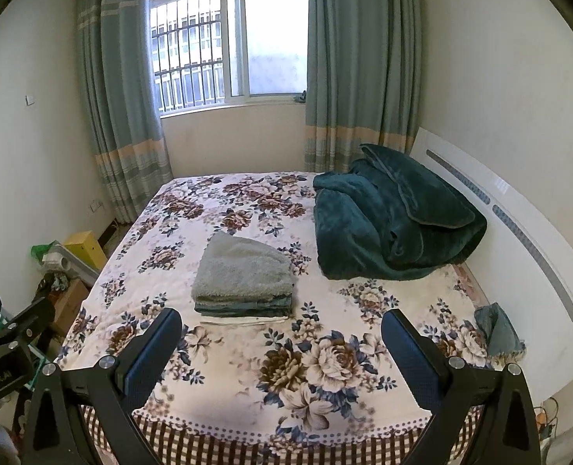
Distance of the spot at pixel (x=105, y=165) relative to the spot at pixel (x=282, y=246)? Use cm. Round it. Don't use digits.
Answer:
One hundred seventy-three centimetres
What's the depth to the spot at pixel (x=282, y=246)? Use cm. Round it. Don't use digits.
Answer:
One hundred seven centimetres
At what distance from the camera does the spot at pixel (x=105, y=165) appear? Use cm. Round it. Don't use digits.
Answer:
One hundred fifty-four centimetres
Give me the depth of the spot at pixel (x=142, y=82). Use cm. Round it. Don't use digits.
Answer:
One hundred thirty-two centimetres
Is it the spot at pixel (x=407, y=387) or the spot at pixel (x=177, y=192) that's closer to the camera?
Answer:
The spot at pixel (x=407, y=387)
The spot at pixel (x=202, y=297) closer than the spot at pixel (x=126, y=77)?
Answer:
Yes
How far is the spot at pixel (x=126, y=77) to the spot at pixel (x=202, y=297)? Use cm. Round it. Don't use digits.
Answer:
One hundred seventy-eight centimetres
